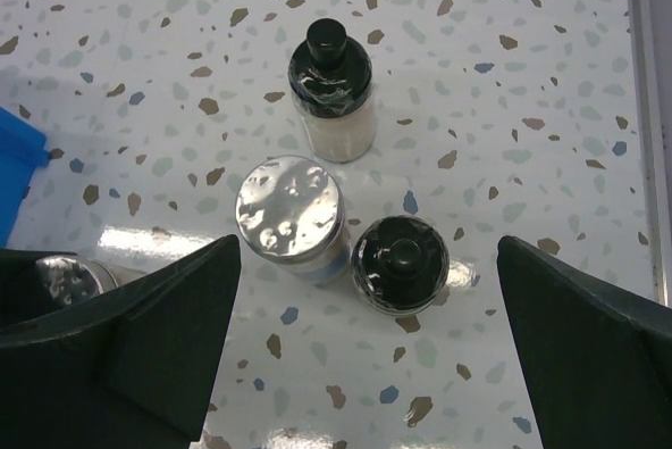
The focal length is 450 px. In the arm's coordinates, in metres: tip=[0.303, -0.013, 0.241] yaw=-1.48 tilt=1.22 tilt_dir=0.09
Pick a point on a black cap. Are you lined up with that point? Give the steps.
Black cap: pixel (400, 255)
Going straight down, the gripper lands at: (373, 293)
Error right in the picture ~ 0.015 m
Error up in the picture ~ 0.016 m
Picture right, in the arm's axes = (cos(yaw), sin(yaw)) = (cos(-1.48), sin(-1.48)) = (0.091, -0.996)
Picture up, in the arm's axes = (-sin(yaw), cos(yaw)) = (0.996, 0.091)
Move = error right * picture right + error up * picture up = 0.015 * (0.091, -0.996) + 0.016 * (0.996, 0.091) = (0.017, -0.013) m
Target = tip + move = (0.303, -0.013) + (0.017, -0.013) = (0.320, -0.026) m
Length of the move = sqrt(0.017**2 + (-0.013)**2) = 0.021 m
Lined up (within 0.02 m)? 0.021 >= 0.02, so no
